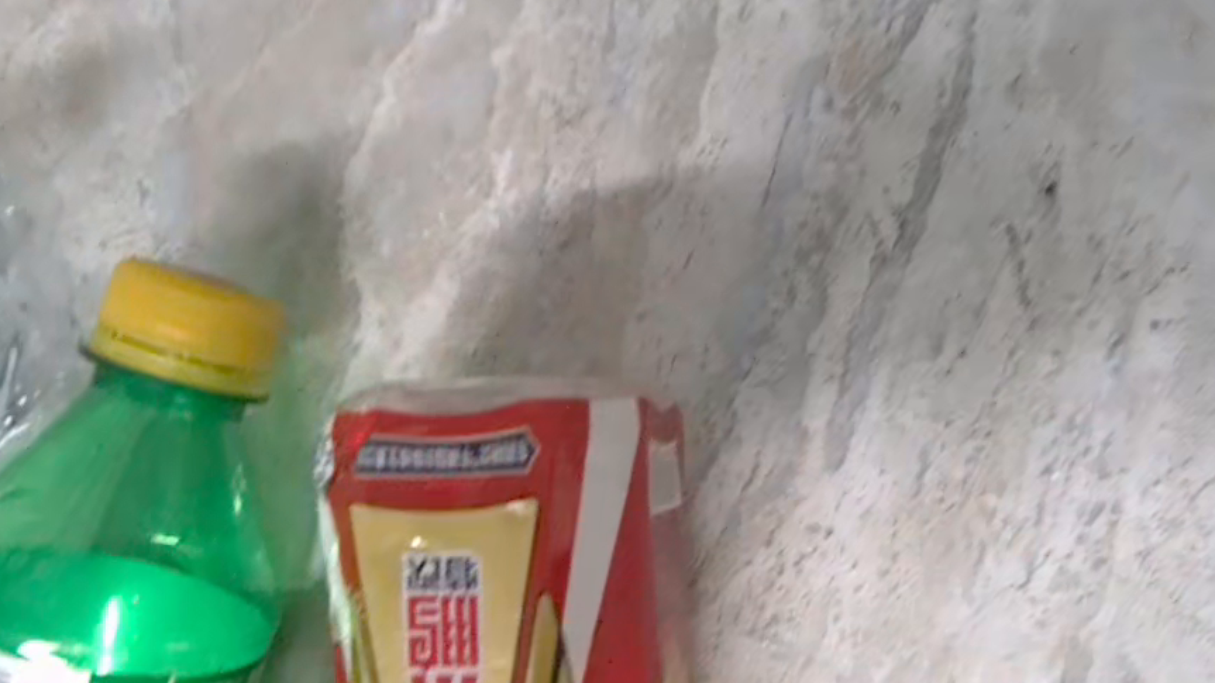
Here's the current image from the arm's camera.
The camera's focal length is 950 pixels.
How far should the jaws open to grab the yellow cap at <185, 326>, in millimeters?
Approximately 19 mm.
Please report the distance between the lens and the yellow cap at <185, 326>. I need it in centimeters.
I'd say 17.2 cm.
